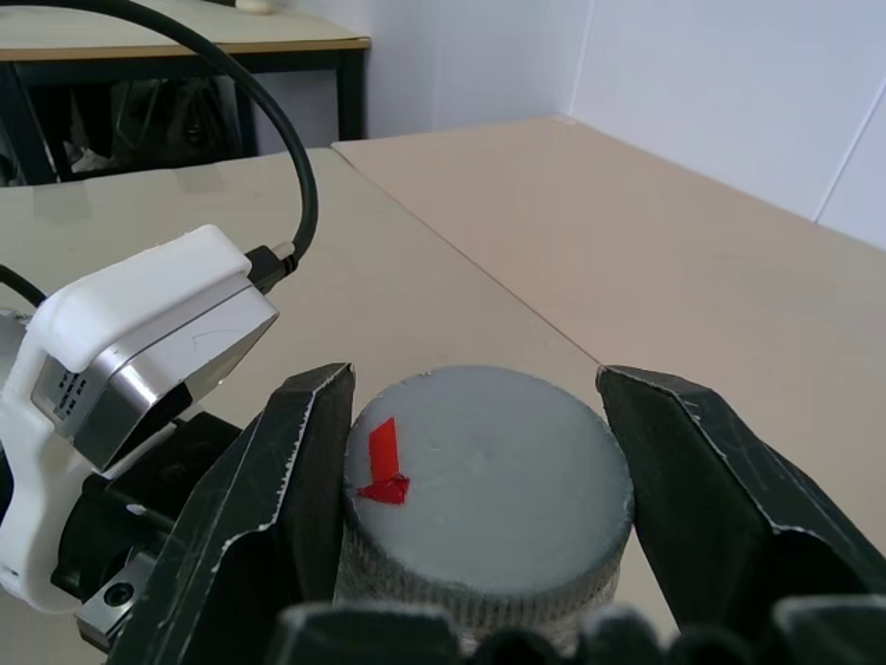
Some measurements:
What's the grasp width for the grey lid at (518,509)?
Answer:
1.7 inches.
